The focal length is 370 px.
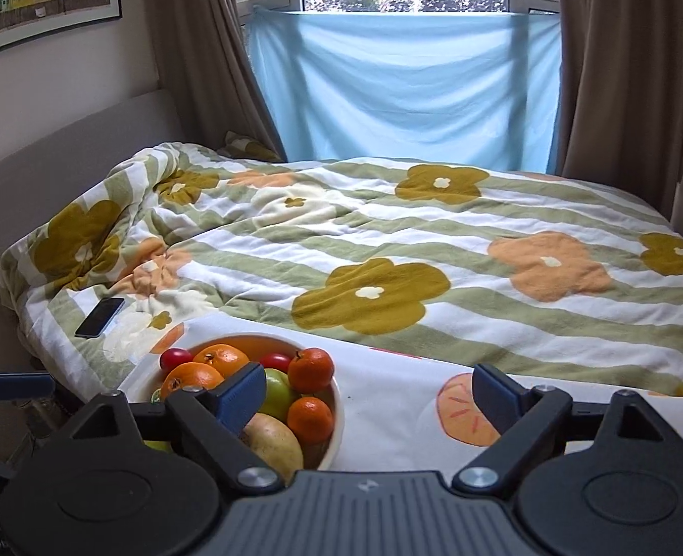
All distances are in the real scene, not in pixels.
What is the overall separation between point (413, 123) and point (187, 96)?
1.049m

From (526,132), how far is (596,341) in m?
1.068

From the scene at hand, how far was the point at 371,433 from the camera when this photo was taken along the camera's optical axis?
29.8 centimetres

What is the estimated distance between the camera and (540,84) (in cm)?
117.6

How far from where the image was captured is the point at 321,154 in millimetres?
1652

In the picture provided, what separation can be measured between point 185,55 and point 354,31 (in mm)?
773

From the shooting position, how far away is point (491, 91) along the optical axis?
1265 mm

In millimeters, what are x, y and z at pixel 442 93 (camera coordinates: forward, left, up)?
(1334, -393, 734)

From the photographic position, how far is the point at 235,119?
162.5cm

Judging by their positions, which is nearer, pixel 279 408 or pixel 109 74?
pixel 279 408

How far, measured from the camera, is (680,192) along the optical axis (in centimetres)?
92.5

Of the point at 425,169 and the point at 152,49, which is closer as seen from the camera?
the point at 425,169

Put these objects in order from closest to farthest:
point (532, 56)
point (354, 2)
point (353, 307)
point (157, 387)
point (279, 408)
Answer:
point (279, 408) → point (157, 387) → point (353, 307) → point (532, 56) → point (354, 2)

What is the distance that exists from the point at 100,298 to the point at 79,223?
8.12 inches

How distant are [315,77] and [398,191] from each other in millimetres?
752

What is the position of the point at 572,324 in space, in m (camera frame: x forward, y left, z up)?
(0.604, -0.427, -0.086)

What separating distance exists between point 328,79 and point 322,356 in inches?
57.72

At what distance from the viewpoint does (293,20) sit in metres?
1.326

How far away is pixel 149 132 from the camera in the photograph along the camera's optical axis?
137.2cm

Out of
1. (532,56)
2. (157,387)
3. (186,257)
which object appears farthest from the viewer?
(532,56)

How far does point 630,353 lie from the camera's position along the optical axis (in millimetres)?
505

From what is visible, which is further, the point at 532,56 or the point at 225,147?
the point at 225,147

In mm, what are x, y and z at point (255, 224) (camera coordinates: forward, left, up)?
(1033, 242, 148)
